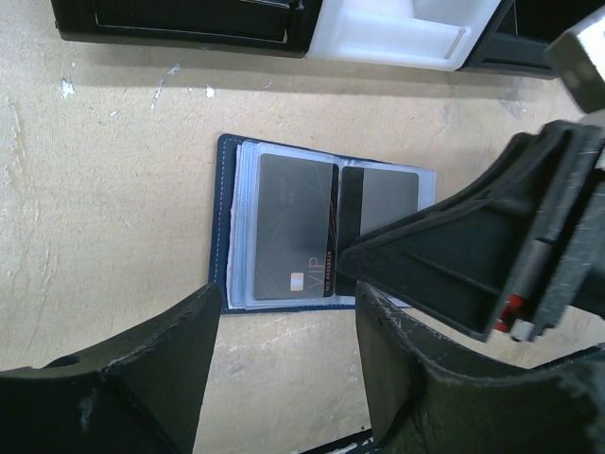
[INFO] the black card @ (297, 188) span: 85mm
[INFO] measured depth of the black card @ (297, 188): 224mm
